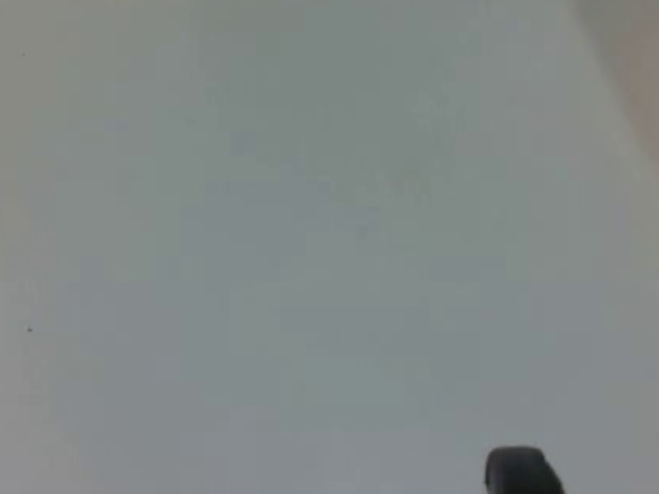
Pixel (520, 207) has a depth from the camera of 0.511 m.
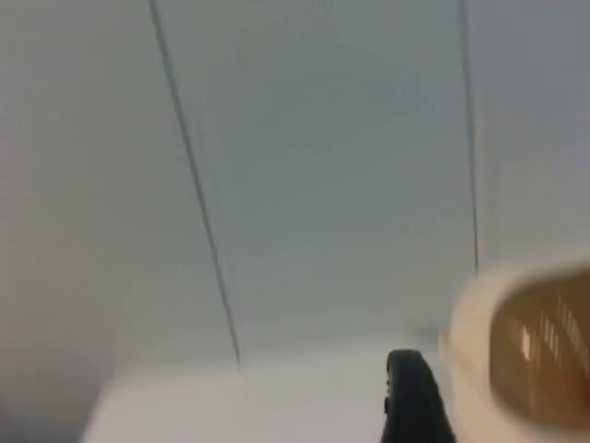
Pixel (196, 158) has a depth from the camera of 0.526 m.
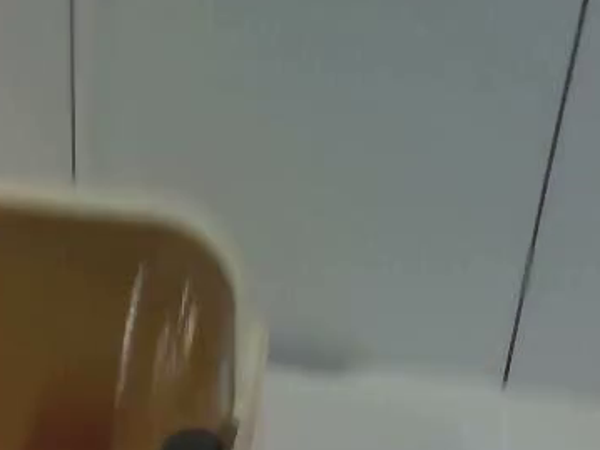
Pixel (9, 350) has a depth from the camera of 0.626 m.
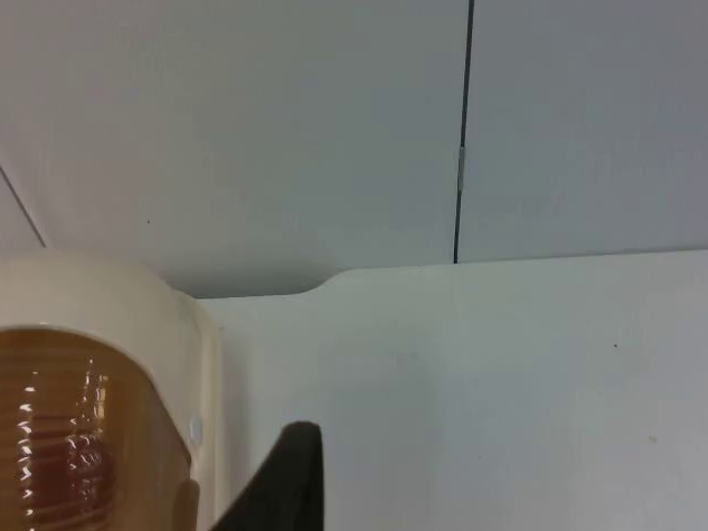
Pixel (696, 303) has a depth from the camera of 0.628 m.
